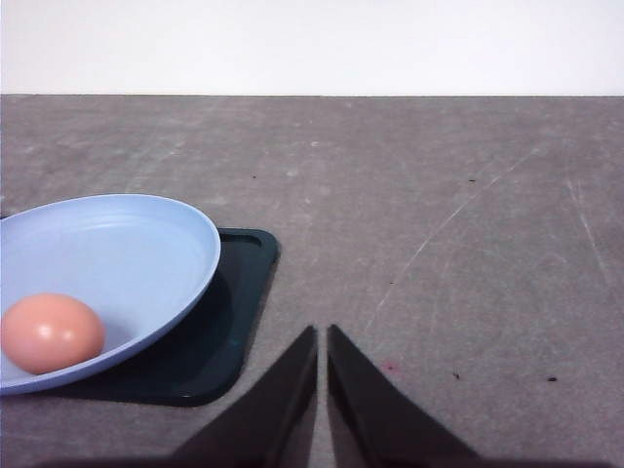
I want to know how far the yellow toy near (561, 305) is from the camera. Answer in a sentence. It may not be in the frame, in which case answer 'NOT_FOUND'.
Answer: NOT_FOUND
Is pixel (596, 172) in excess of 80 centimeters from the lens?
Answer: no
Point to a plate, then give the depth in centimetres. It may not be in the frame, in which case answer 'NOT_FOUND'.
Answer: (118, 253), 34.1 centimeters
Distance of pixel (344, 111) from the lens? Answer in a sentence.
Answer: The depth of pixel (344, 111) is 63.6 centimeters.
